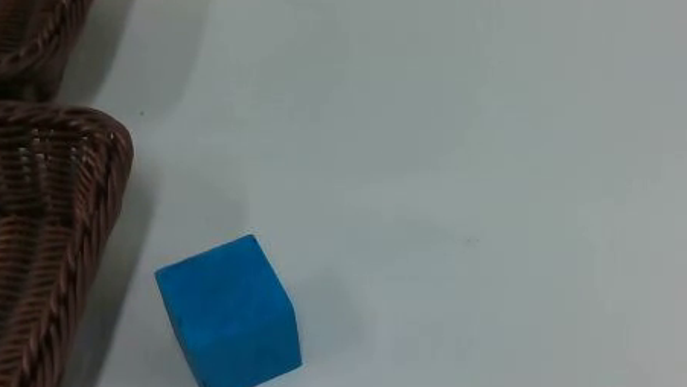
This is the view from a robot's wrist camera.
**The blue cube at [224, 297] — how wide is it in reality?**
roughly 5.0 centimetres

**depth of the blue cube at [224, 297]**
roughly 41.3 centimetres

